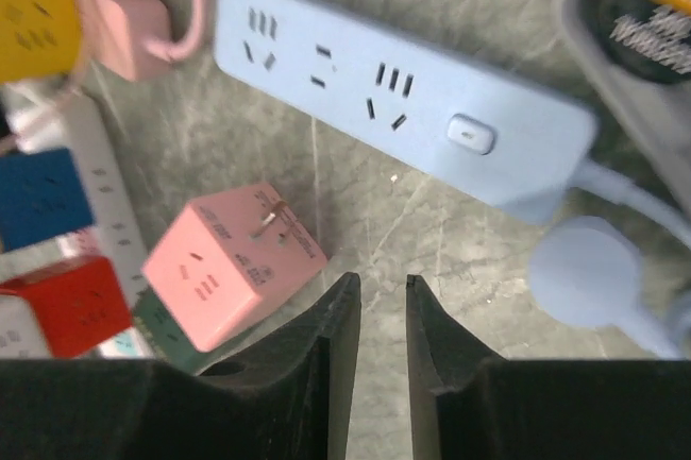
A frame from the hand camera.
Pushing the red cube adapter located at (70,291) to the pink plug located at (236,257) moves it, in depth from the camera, closer
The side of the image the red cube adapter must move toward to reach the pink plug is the right.
